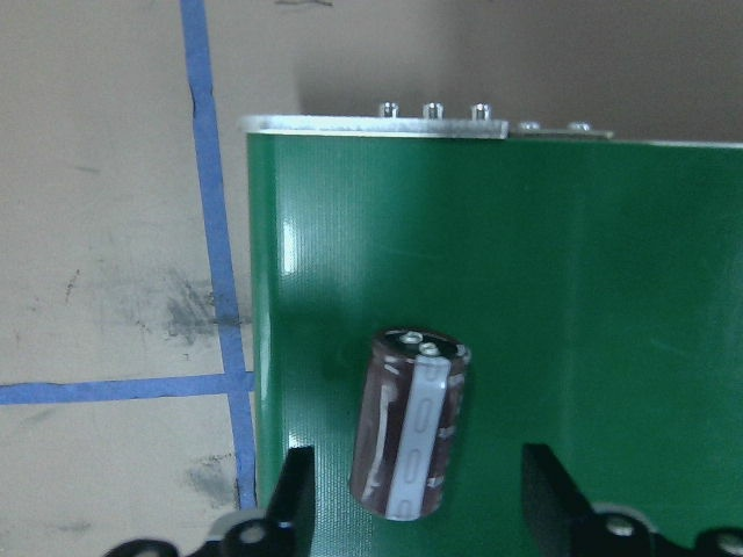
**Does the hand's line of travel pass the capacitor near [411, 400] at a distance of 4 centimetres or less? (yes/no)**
Yes

